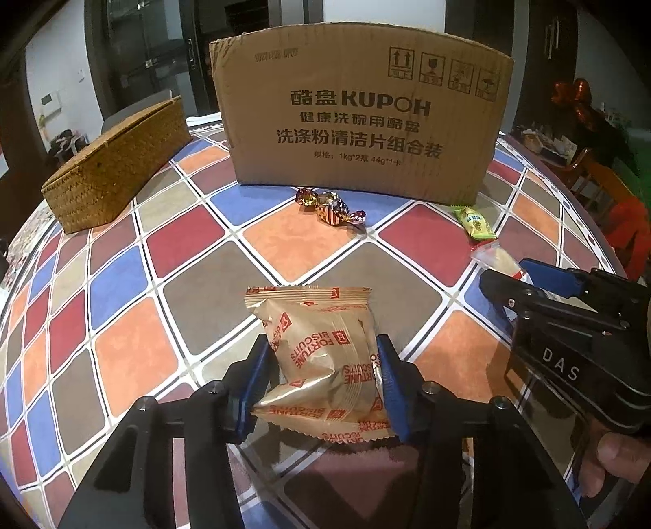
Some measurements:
depth of the biscuit pack @ (326, 358) - 8 cm
the spot at (477, 209) compared to the spot at (318, 395), nearer - the spot at (318, 395)
sensor-to-spot at (322, 115) distance - 16 cm
lens-to-spot at (436, 223) distance - 19 cm
depth reading for the spot at (251, 363) - 9 cm
